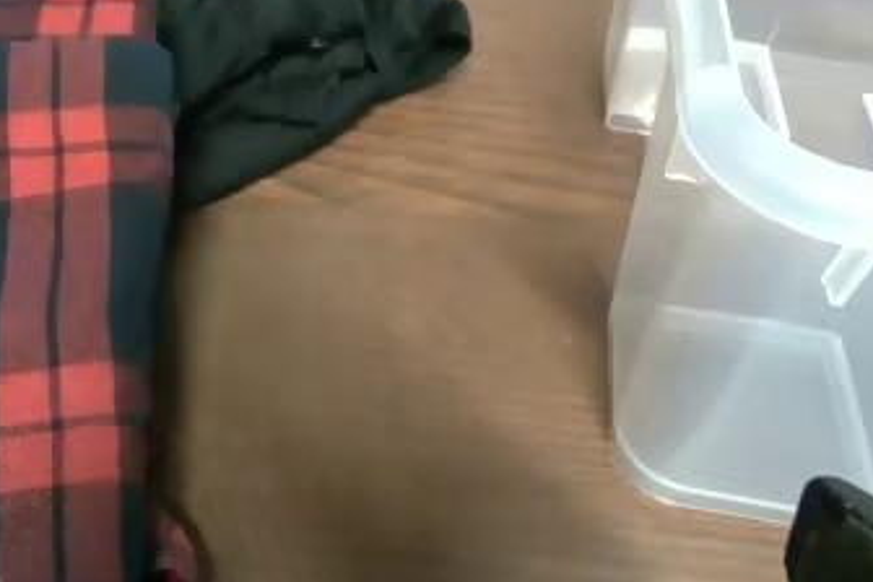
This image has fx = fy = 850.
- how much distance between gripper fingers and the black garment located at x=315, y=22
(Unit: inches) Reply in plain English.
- Around 10.6 inches to the black garment.
